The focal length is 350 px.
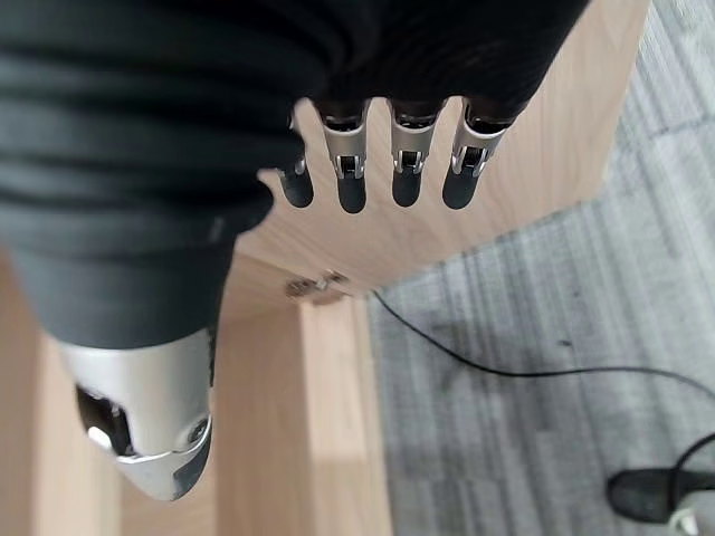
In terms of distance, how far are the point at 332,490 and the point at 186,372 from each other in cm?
60.4

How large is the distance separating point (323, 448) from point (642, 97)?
75.5 centimetres

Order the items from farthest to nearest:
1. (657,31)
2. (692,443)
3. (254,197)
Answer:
(657,31) → (692,443) → (254,197)

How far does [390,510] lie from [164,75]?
0.692 metres

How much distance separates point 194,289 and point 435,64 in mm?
62

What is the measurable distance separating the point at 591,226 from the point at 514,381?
26.4cm

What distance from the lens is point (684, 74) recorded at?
20.21 inches

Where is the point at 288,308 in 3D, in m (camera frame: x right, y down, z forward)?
(-0.099, 0.047, 0.683)

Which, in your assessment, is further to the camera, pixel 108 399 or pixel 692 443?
pixel 692 443

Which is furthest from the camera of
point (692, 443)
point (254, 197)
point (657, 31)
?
point (657, 31)

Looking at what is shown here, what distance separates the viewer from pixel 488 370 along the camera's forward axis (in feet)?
1.857

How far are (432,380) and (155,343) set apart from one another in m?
0.593

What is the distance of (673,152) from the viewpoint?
50.4 centimetres

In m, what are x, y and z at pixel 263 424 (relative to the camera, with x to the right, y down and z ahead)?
(-0.144, 0.263, 0.662)

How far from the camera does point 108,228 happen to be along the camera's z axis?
4.9 cm

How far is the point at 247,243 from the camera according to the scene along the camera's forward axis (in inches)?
15.97

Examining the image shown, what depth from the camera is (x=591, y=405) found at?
1.632 feet

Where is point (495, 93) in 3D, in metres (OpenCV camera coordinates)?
(0.035, -0.043, 0.080)

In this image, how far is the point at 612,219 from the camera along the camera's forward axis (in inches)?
20.68

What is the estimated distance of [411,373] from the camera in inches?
24.55

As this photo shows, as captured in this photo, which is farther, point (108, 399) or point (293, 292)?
point (293, 292)

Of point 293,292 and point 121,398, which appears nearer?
point 121,398

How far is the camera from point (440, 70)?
7.0cm
